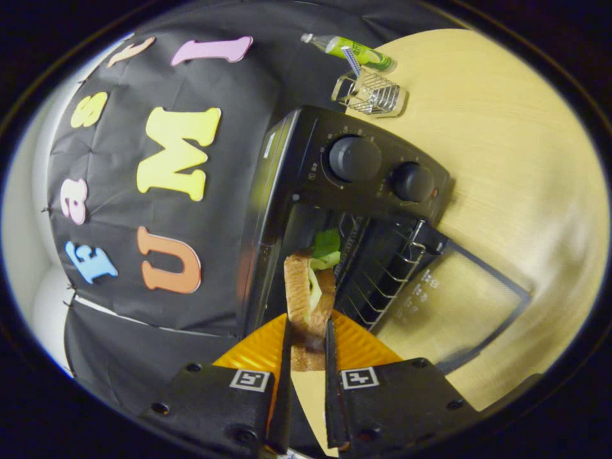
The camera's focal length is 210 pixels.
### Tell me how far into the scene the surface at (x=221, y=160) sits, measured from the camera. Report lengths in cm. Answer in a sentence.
The depth of the surface at (x=221, y=160) is 57.1 cm.

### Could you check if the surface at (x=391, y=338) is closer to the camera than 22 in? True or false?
true

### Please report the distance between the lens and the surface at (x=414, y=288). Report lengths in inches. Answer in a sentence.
The distance between the lens and the surface at (x=414, y=288) is 9.2 in.

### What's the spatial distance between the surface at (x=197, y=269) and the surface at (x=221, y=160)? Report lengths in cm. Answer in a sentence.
As the crow flies, the surface at (x=197, y=269) to the surface at (x=221, y=160) is 45.1 cm.

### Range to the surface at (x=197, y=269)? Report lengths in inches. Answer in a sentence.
The surface at (x=197, y=269) lies at roughly 26.6 in from the camera.

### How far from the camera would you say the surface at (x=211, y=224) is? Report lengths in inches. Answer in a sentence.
Looking through the camera, the surface at (x=211, y=224) is about 25.0 in away.

